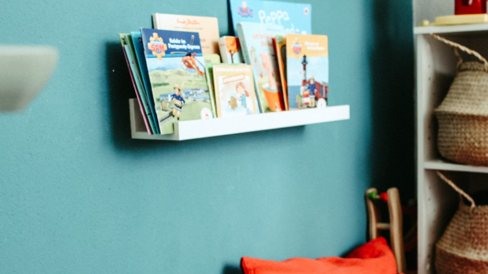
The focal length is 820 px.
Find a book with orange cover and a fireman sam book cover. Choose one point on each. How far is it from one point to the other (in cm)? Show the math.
Book with orange cover: pixel (282, 65), depth ≈ 176.5 cm
Fireman sam book cover: pixel (176, 76), depth ≈ 151.4 cm
Offset in the image plane ≈ 20.1 cm
Depth offset = 176.5 - 151.4 = 25.1 cm
Straight-line distance = √(offset in the image plane² + depth offset²) = √(20.1² + 25.1²) = 32.2 cm
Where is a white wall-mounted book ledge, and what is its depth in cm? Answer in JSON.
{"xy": [238, 123], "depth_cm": 160.5}
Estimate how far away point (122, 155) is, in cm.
152.2
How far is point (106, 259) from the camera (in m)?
1.511
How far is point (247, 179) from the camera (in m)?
1.799
